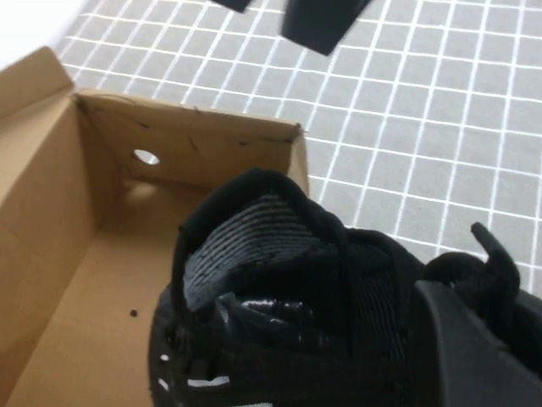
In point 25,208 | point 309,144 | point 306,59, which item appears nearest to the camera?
point 25,208

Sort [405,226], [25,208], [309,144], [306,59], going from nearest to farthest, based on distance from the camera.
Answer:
[25,208], [405,226], [309,144], [306,59]

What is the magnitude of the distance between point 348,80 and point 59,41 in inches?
16.05

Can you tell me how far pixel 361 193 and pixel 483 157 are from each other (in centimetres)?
12.4

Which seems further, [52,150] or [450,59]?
[450,59]

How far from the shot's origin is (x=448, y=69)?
573 millimetres

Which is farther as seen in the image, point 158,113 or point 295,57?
point 295,57

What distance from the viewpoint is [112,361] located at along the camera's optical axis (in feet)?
1.489

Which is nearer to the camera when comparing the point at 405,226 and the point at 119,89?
the point at 405,226

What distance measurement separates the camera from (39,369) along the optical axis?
460 millimetres

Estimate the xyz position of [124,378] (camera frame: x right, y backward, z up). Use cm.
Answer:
(-12.3, -44.5, -14.1)

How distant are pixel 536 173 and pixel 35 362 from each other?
49.2 cm

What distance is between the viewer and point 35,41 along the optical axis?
2.231 ft

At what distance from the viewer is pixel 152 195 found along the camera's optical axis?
1.777ft

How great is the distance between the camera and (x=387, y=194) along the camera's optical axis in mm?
502

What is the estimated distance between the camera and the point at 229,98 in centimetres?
60.3

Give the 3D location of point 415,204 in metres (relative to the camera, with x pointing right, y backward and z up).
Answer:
(0.141, -0.491, 0.010)

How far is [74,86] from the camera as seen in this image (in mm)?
462

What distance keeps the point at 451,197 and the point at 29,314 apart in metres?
0.398

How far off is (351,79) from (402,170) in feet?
0.457

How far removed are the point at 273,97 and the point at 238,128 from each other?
185 mm

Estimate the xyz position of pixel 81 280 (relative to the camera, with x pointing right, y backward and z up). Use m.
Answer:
(-0.180, -0.500, -0.063)

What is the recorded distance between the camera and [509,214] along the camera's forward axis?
1.545ft
